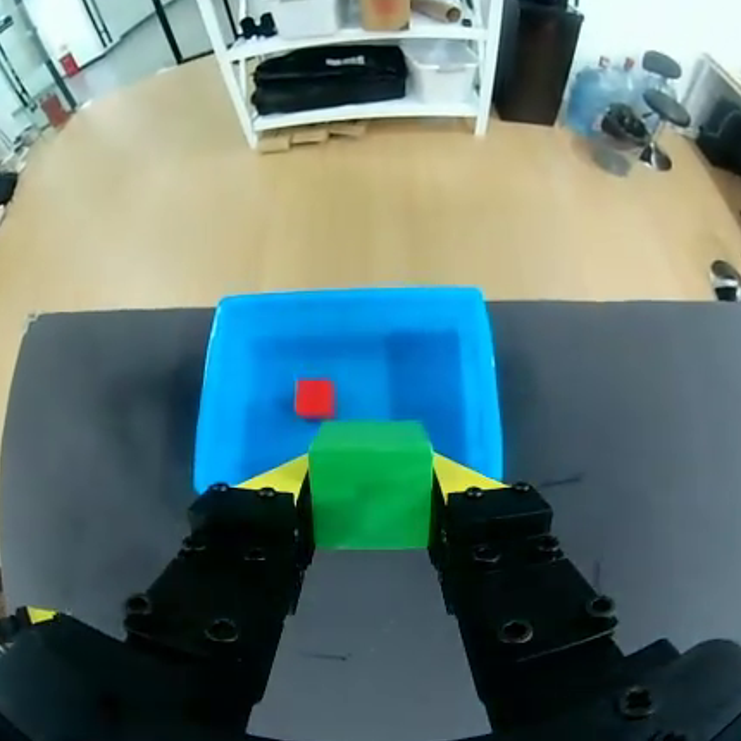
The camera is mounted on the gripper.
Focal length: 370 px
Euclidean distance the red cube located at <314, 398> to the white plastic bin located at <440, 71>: 152.7 centimeters
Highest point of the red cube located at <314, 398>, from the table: 3.5 centimeters
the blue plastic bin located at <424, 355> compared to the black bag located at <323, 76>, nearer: the blue plastic bin
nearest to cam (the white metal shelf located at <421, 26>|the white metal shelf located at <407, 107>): the white metal shelf located at <421, 26>
